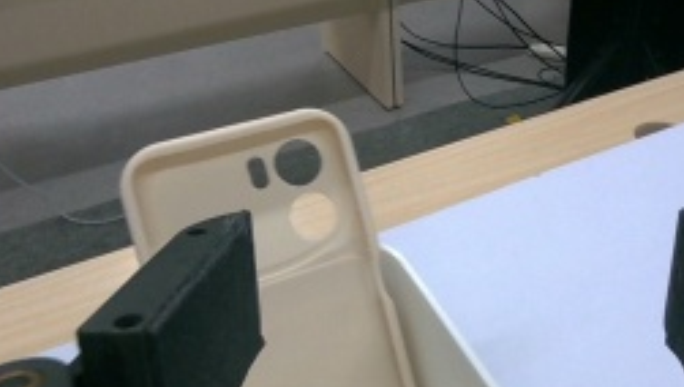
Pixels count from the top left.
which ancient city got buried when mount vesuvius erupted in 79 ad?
pompeii was buried by the eruption, along with nearby herculaneum.
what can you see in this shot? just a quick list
phone case, black gripper fingers, wooden table, white sheet, cables
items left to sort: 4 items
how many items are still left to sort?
4 items
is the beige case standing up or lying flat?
it's standing up, leaning back a bit.
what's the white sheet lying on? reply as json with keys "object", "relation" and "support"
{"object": "white sheet", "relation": "on", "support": "wooden table"}
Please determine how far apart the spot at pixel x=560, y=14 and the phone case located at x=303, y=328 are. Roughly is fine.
Roughly 242cm in a straight line.
